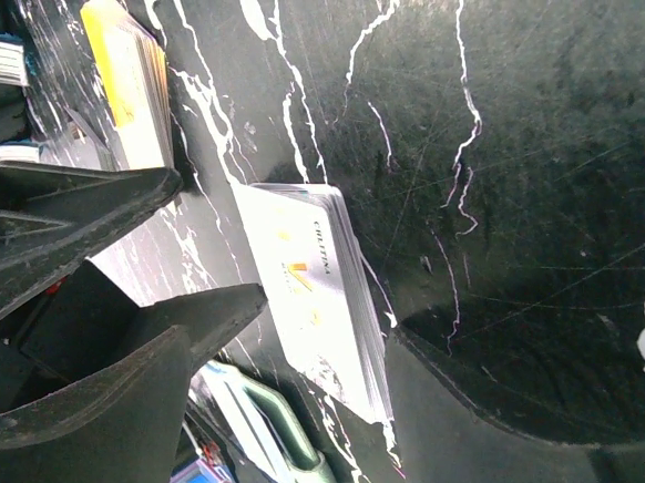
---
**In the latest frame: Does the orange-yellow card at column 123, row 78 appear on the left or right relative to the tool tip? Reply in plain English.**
With respect to the fingers, the orange-yellow card at column 123, row 78 is located on the left.

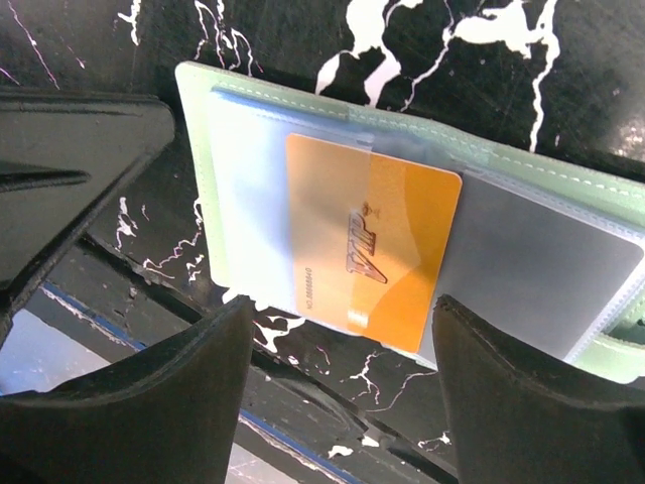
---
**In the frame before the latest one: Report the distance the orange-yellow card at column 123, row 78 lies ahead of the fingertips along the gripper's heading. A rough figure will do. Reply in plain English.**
Looking down the gripper's axis, the fingertips are behind the orange-yellow card at column 123, row 78 by 12 cm.

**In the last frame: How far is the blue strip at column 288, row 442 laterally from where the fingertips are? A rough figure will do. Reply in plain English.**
To be in line with the blue strip at column 288, row 442, the fingertips should slide 4 cm to the left.

